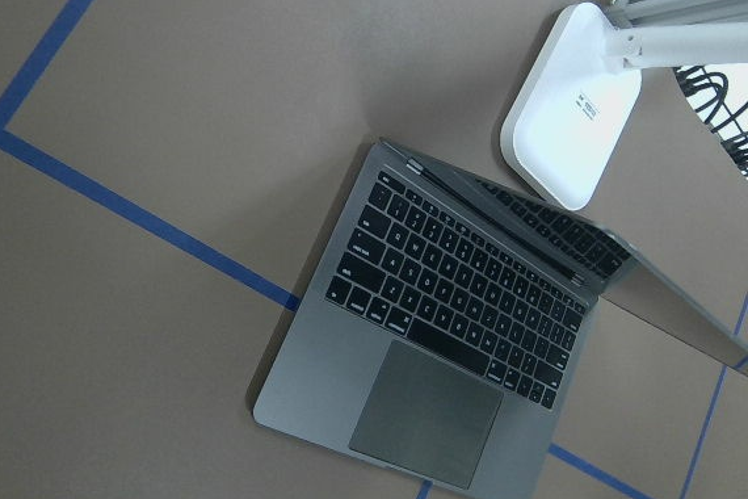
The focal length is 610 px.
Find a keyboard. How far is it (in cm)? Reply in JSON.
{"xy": [425, 276], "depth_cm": 47.2}
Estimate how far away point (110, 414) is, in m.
0.357
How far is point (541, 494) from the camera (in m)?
0.569
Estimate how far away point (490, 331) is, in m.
0.510
